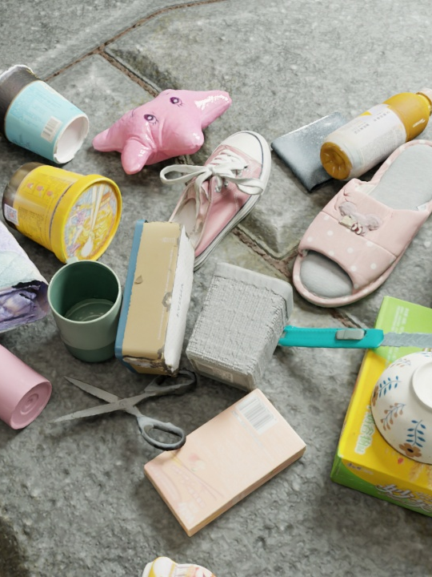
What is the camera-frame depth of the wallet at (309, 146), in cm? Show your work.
Edges: (277, 155), (347, 119)
True size across the line of sight ≈ 10.9 cm
Size in the image = sqrt((347 - 277)^2 + (155 - 119)^2) = 79 px
Focal length ≈ 730 px
Depth = focal length * true size / size in the image = 730 * 10.9 / 79 = 100.7 cm
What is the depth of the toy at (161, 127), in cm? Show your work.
Edges: (120, 159), (229, 94)
True size across the line of sight ≈ 17.5 cm
Size in the image = sqrt((229 - 120)^2 + (159 - 94)^2) = 127 px
Depth = focal length * true size / size in the image = 730 * 17.5 / 127 = 100.6 cm
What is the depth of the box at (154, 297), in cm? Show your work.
Edges: (168, 222), (144, 373)
True size across the line of sight ≈ 17.5 cm
Size in the image = sqrt((168 - 144)^2 + (373 - 222)^2) = 153 px
Depth = focal length * true size / size in the image = 730 * 17.5 / 153 = 83.5 cm
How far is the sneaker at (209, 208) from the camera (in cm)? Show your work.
Edges: (168, 219), (270, 163)
True size across the line of sight ≈ 15.1 cm
Size in the image = sqrt((270 - 168)^2 + (219 - 163)^2) = 116 px
Depth = focal length * true size / size in the image = 730 * 15.1 / 116 = 95.0 cm
